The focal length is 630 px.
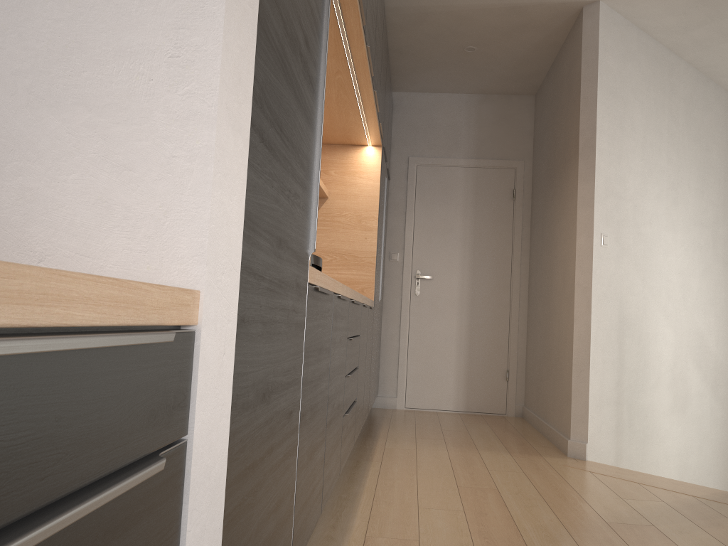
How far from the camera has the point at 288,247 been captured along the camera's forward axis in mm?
1257

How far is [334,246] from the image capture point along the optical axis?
13.6 feet

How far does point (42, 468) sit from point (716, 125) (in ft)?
18.0

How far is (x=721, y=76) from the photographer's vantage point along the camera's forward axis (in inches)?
187

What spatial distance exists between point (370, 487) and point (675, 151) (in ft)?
10.6

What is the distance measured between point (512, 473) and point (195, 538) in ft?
8.69

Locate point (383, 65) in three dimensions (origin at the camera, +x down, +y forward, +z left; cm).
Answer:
(-128, 389, -12)

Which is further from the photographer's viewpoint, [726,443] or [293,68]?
[726,443]

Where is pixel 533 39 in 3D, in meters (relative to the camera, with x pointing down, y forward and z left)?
(-1.60, 4.32, -1.16)

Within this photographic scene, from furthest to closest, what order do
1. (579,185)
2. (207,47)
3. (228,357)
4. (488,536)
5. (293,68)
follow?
(579,185) > (488,536) > (293,68) > (228,357) > (207,47)

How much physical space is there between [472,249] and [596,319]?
1758mm

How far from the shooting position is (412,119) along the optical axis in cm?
542

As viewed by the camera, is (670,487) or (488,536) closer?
(488,536)

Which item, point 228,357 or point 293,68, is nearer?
point 228,357

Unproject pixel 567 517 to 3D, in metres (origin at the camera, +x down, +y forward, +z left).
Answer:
(0.95, 2.45, -0.79)

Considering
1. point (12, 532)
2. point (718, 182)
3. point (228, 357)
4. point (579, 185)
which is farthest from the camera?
point (718, 182)

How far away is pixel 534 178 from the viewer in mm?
5199

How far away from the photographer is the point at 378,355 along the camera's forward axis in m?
5.00

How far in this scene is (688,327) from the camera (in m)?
4.47

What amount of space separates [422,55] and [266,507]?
4.11 metres

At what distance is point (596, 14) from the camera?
377 cm

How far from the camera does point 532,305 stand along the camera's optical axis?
500cm

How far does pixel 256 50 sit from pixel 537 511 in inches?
86.7
